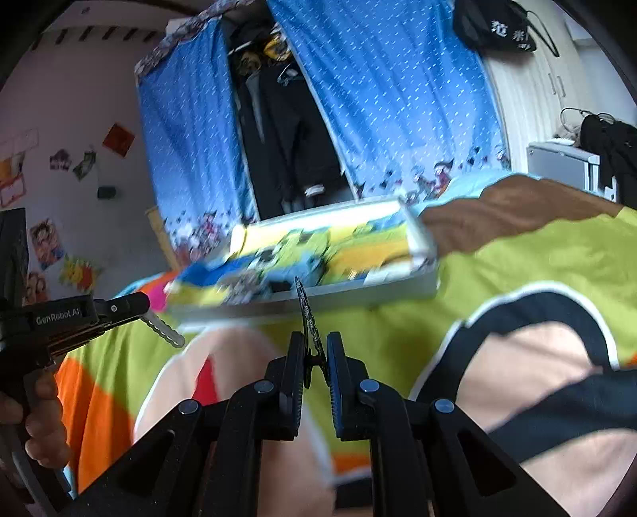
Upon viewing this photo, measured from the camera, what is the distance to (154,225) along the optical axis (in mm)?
1454

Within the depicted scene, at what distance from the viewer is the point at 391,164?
0.797 m

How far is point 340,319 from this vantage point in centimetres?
24.4

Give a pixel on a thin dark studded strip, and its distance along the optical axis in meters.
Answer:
(304, 310), 0.132 meters

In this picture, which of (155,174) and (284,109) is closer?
(284,109)

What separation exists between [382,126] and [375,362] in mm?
841

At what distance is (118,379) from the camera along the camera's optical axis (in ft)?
0.999

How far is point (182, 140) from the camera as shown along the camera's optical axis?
0.920 meters

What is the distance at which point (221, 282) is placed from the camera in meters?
0.312

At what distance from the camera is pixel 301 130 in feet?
2.780

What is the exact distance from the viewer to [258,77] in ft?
2.418

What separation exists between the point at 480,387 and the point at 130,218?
8.634ft

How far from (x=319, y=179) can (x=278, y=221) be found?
62.0 cm

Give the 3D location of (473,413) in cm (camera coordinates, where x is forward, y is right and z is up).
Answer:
(13.4, 12.0, -10.2)

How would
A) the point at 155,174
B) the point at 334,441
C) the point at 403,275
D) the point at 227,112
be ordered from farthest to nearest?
the point at 155,174
the point at 227,112
the point at 403,275
the point at 334,441

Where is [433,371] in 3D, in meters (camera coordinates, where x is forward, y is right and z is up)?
(0.173, 0.097, -0.077)

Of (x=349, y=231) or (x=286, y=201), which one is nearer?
(x=349, y=231)

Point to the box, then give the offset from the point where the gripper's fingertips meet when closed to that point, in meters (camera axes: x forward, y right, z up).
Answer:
[358, 294], offset (0.100, 0.040, 0.020)

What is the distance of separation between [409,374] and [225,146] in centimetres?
103.4
